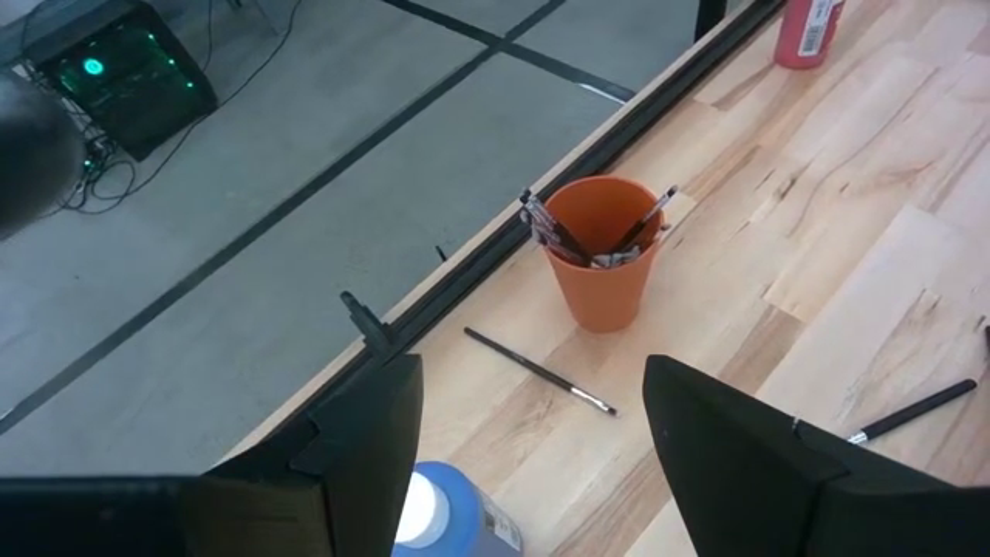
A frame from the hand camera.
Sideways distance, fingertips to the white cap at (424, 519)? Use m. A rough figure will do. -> Just about 0.04 m to the left.
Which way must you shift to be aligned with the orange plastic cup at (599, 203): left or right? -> right
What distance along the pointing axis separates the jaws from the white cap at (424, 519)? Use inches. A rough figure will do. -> 2 in ahead.
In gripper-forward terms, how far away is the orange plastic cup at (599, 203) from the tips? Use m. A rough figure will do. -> 0.26 m ahead.
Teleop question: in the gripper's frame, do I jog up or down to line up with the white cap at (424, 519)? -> Shift down.
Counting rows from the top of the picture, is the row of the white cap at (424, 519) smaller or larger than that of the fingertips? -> The row number is larger for the white cap at (424, 519).
